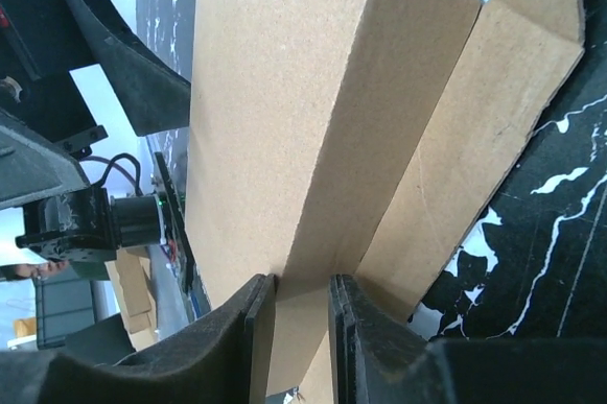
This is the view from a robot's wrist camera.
the cardboard at [522, 50] separation from fingertips: 3.9 inches.
